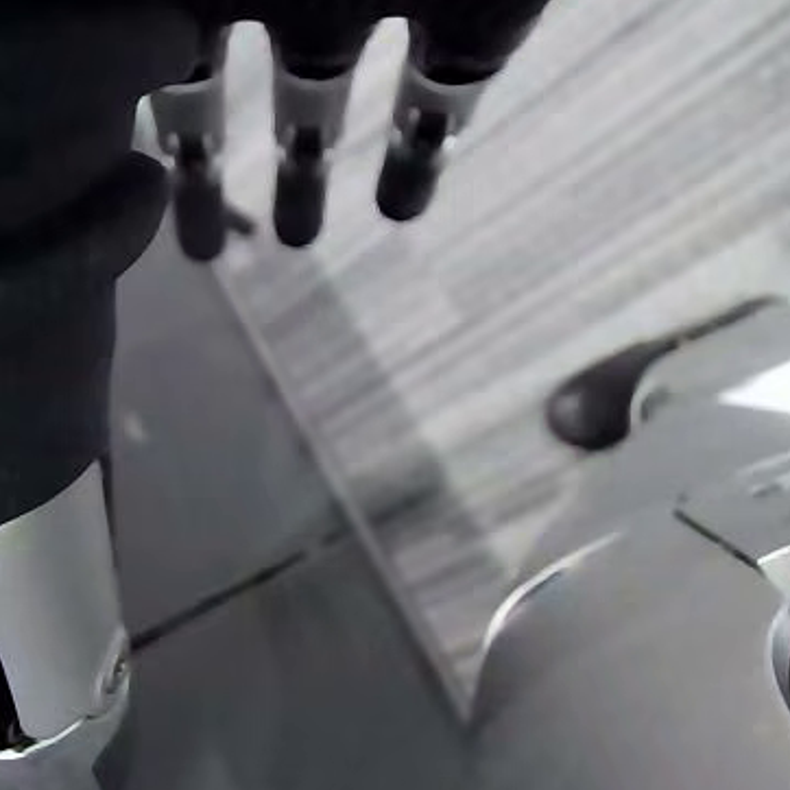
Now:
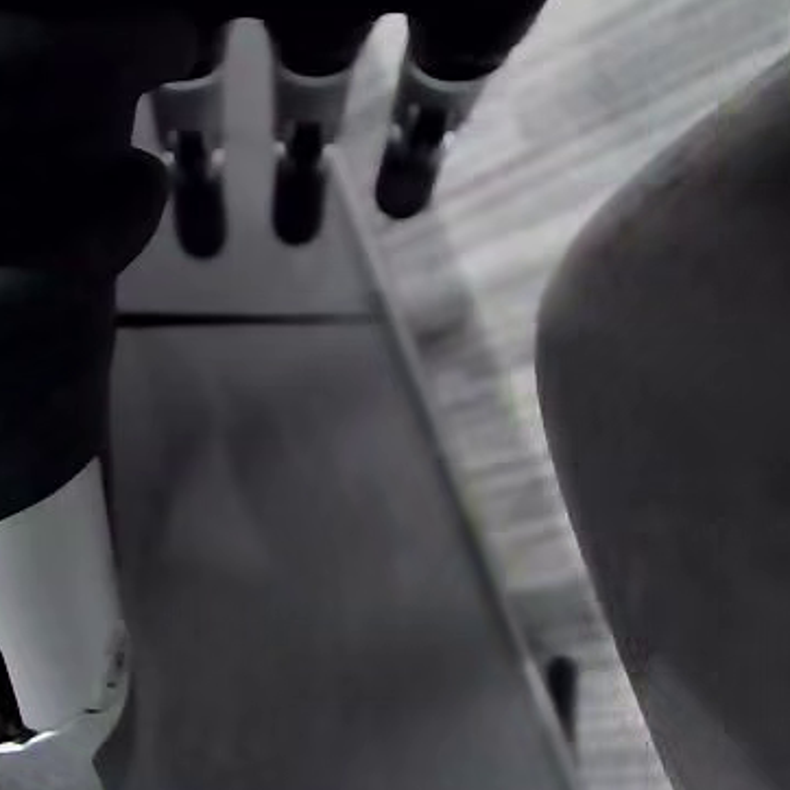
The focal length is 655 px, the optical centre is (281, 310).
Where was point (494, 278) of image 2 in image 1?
[457, 440]
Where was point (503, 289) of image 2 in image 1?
[468, 449]
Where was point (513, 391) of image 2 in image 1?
[499, 553]
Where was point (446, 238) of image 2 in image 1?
[403, 407]
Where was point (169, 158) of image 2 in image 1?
on the gripper
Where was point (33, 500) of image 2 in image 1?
on the gripper
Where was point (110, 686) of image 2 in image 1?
on the gripper
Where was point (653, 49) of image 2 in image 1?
[556, 220]
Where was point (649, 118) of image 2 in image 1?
[566, 281]
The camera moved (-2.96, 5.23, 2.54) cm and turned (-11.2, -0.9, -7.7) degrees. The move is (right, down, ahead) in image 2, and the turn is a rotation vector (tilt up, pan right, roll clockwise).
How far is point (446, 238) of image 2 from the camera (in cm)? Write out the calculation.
In image 1: (403, 407)
Lens distortion: small
Corrected for the turn = (403, 407) rotated by (11.2, 0.9, 7.7) degrees = (407, 295)
Parallax in y = 295 - 238 = 57 px
Pixels from centre = 295 - 310 = -15 px
Depth = (focal length * move down - pixels from centre * move ahead) / parallax = (655 * 5.23 - (-15) * 2.54) / 57 = (3425.65 - (-38.1)) / 57 = 3463.75 / 57 = 60.8 cm
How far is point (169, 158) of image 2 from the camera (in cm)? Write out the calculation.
In image 1: it moves with the camera, so can't triangulate
Depth by eye ~ 14.2 cm
